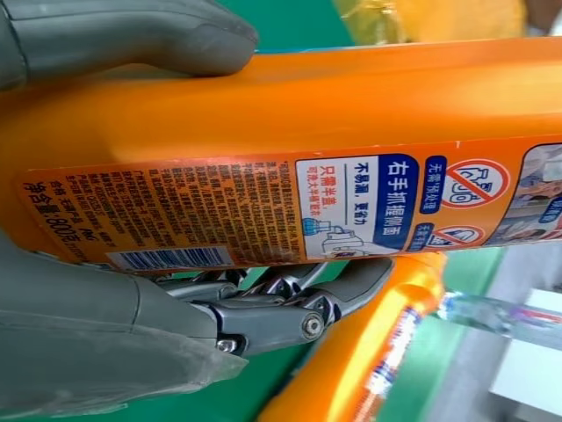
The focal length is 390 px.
Along the viewing direction, how far away is the bottle at (344,150)? (Unit: cm)
Answer: Seen from the camera, the bottle at (344,150) lies at a depth of 9.9 centimetres.
How far are point (86,122) and point (191,112) from each other? (Unit: cm)
Answer: Going straight from point (86,122) to point (191,112) covers 2.6 centimetres.
